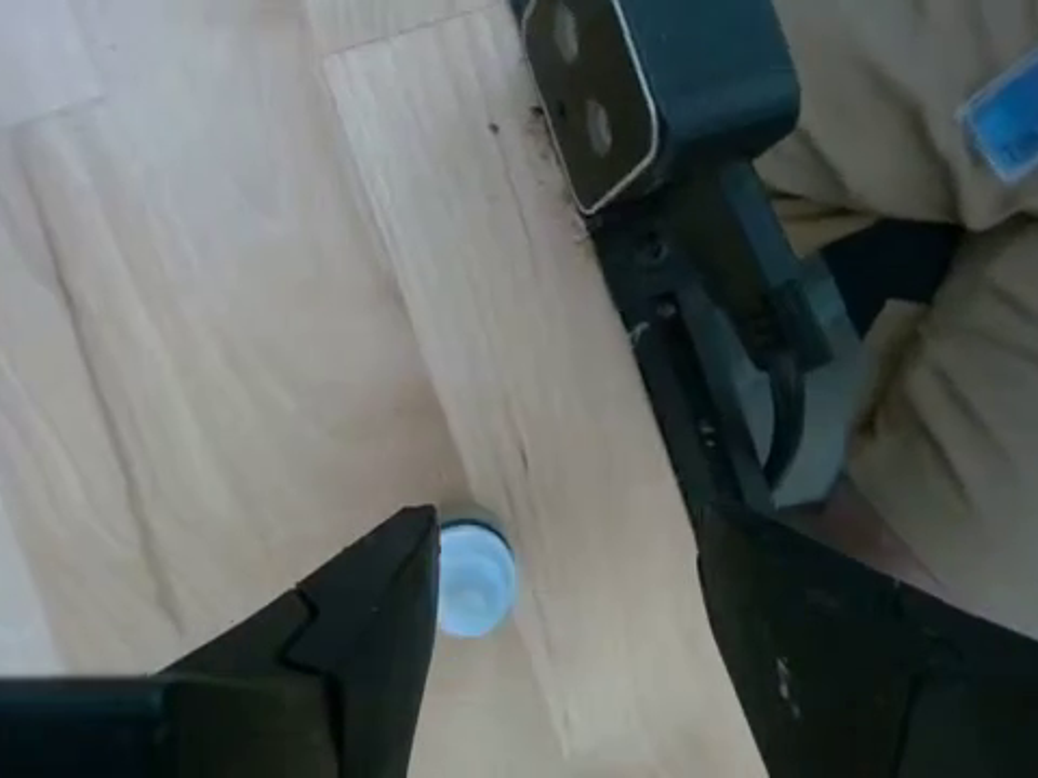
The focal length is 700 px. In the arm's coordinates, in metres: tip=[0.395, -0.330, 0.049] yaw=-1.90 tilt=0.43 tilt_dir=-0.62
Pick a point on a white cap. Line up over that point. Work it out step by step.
White cap: at (476, 554)
Going straight down, the gripper lands at: (518, 494)
Error right in the picture ≈ -0.013 m
Error up in the picture ≈ -0.006 m
Picture right, in the arm's axes = (cos(yaw), sin(yaw)) = (cos(-1.90), sin(-1.90)) = (-0.323, -0.946)
Picture up, in the arm's axes = (-sin(yaw), cos(yaw)) = (0.946, -0.323)
Move = error right × picture right + error up × picture up = -0.013 × (-0.323, -0.946) + (-0.006) × (0.946, -0.323) = (-0.001, 0.014) m
New position = tip + move = (0.395, -0.330) + (-0.001, 0.014) = (0.394, -0.316) m
Length of the move = √((-0.001)² + 0.014²) = 0.014 m
Lined up before moving (within 0.02 m)? 0.014 < 0.02, so yes
